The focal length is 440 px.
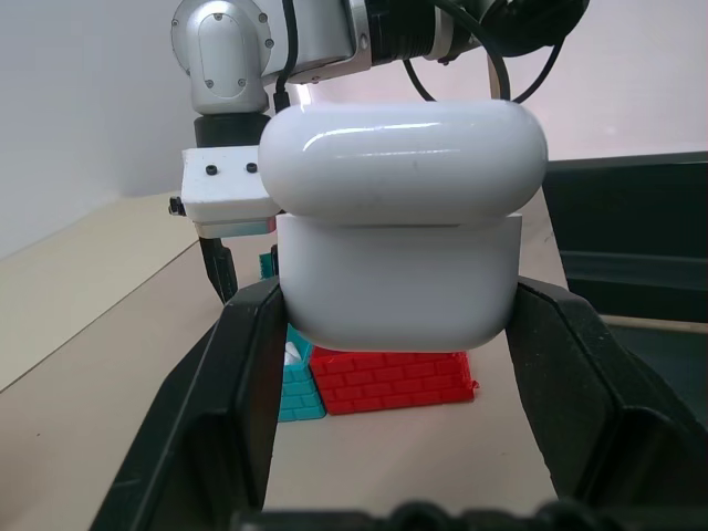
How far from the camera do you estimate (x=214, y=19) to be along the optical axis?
9.37 inches

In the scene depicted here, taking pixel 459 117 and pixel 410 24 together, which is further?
pixel 410 24

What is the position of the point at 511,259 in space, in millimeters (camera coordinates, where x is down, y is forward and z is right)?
(-2, 86, 31)

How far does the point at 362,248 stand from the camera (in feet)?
0.28

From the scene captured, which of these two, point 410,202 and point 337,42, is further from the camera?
point 337,42

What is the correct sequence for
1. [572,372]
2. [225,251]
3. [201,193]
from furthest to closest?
[225,251] → [201,193] → [572,372]

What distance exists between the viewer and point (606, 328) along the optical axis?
0.07m

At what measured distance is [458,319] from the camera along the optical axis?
86mm

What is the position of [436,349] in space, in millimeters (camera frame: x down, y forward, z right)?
(17, 91, 17)

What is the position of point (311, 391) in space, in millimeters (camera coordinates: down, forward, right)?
(59, 208, -20)

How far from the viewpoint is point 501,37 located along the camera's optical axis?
0.869 feet

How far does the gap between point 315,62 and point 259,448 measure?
9.45 inches

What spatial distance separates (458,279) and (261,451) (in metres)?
0.05

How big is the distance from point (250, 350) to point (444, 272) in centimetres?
3.9

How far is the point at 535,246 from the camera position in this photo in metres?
0.31

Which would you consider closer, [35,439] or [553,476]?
[553,476]

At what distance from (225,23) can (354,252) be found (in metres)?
0.21

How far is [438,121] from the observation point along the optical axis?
70 millimetres

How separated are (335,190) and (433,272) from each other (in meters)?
0.03

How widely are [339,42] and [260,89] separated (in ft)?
0.18

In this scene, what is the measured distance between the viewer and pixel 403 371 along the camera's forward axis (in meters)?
0.20

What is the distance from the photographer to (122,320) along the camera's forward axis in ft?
1.22

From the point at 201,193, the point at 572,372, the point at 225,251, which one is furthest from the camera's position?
the point at 225,251
